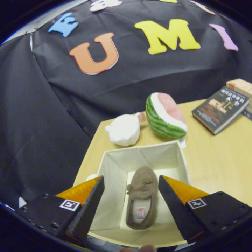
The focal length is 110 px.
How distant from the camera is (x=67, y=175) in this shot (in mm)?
760

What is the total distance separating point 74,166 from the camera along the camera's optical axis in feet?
2.770

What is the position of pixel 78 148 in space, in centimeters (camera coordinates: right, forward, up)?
(-42.4, 92.3, -23.0)

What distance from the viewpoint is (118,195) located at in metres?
0.275

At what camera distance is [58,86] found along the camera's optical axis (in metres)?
0.718

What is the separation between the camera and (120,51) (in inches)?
21.47

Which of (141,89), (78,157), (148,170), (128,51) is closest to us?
(148,170)

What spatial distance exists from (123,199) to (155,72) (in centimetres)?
74.2

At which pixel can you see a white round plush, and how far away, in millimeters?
(124, 129), 458 millimeters

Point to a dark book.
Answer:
[220, 109]

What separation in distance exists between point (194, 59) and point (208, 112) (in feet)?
1.377

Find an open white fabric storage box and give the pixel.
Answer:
[117, 164]

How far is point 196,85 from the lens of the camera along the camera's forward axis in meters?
0.587

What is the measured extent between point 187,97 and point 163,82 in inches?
8.29

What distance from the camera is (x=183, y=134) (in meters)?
0.368

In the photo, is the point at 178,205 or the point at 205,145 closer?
the point at 178,205

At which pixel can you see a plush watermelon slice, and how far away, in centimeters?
(166,115), 38.6 centimeters

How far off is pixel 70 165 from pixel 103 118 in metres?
0.547

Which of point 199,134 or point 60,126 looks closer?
point 199,134

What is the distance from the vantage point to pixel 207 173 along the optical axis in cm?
25.0

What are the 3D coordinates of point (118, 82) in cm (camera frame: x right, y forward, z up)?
(-5.5, 68.9, 32.4)
